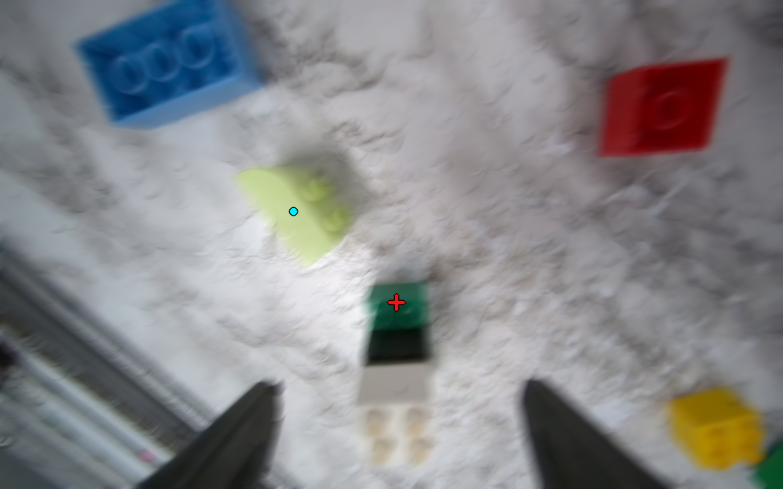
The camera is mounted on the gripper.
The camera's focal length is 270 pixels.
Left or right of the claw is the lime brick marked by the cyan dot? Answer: Left
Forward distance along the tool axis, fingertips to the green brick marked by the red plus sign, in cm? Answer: 5.2 cm
